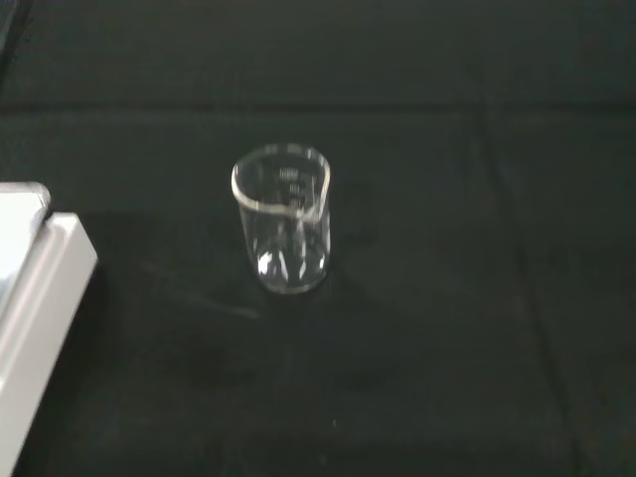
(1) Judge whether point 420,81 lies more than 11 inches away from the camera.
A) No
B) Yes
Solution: B)
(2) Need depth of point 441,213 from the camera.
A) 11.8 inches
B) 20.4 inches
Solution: B)
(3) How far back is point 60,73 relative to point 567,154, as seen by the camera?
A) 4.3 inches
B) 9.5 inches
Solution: A)
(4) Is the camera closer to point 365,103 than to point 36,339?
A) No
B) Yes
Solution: A)
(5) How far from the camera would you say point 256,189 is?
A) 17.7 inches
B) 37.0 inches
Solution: A)
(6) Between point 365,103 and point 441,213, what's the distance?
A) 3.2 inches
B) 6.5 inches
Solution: B)
